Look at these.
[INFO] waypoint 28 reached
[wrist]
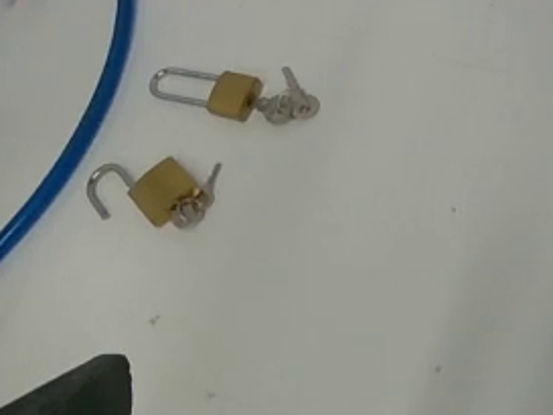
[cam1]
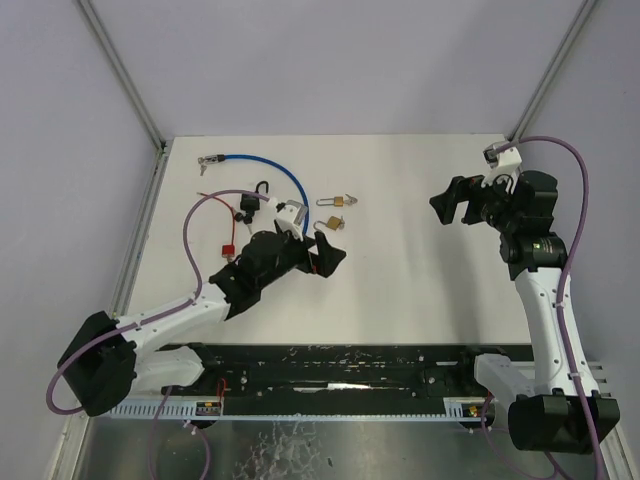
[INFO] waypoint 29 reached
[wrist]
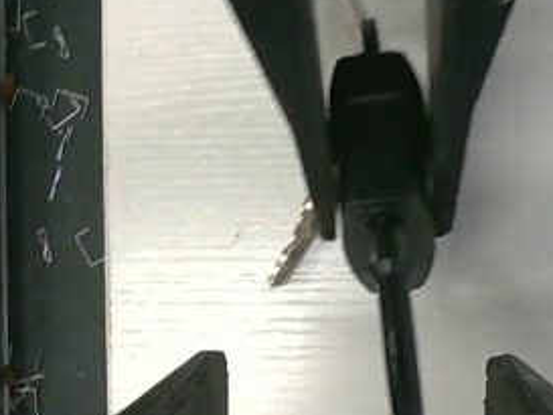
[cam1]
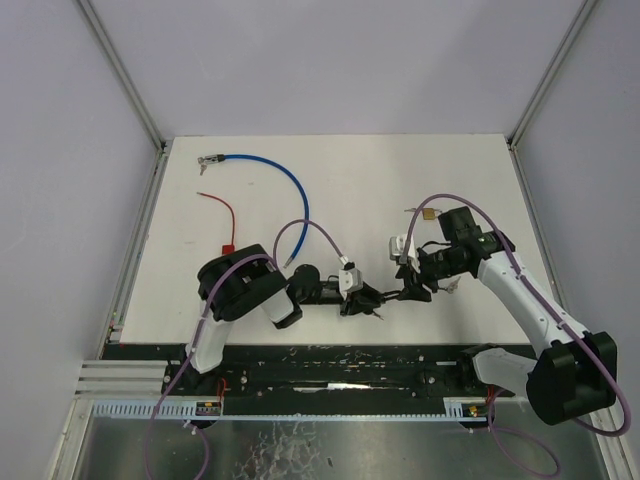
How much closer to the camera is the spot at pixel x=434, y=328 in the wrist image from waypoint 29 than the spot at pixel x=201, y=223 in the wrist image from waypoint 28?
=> 236 millimeters
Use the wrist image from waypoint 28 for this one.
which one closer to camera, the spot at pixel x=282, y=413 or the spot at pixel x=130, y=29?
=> the spot at pixel x=282, y=413
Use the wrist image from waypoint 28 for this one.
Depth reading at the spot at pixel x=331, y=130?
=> approx. 500 millimeters
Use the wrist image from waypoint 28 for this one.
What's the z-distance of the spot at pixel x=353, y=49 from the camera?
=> approx. 521 millimeters
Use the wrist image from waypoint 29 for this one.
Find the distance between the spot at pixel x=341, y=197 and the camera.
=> approx. 212 millimeters
